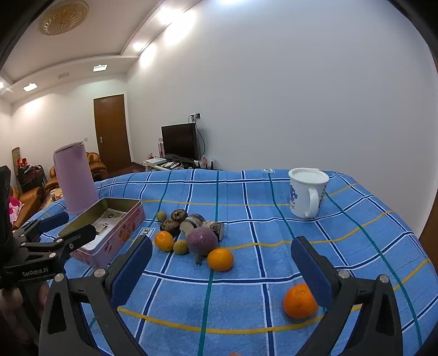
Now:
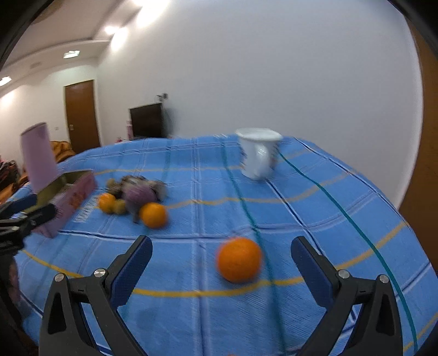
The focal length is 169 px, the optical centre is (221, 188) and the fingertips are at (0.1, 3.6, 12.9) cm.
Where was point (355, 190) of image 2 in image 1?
[390, 230]
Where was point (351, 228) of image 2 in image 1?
[384, 267]
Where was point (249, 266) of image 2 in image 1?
[310, 306]
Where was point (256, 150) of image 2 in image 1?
[310, 194]
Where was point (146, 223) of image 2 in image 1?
[213, 266]
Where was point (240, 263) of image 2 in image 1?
[303, 304]
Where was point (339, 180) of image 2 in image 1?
[376, 221]
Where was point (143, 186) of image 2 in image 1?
[205, 228]
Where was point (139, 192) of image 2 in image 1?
[203, 236]
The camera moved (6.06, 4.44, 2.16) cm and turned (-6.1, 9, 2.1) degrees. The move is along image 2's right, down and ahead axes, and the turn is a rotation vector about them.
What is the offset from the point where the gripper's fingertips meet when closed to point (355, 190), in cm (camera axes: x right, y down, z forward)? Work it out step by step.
Same point in image 1: (390, 230)
Lens distortion: too large to triangulate
Depth by eye ≈ 22.7 cm
Right of the camera ≈ 23.7 cm
Down from the camera ≈ 0.2 cm
From the fingertips = (right, down, depth) − fingertips = (23.7, 0.2, 22.7) − (0.1, 3.6, 12.9) = (23.6, -3.4, 9.8) cm
Is that point where the fingertips would close? no
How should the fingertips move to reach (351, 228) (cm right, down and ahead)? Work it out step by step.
Same point in image 1: (384, 267)
Lens distortion: too large to triangulate
Depth by eye ≈ 18.8 cm
Right of the camera ≈ 19.2 cm
Down from the camera ≈ 5.9 cm
From the fingertips = (right, down, depth) − fingertips = (19.2, 5.9, 18.8) − (0.1, 3.6, 12.9) = (19.1, 2.3, 5.9) cm
Is that point where the fingertips would close? no
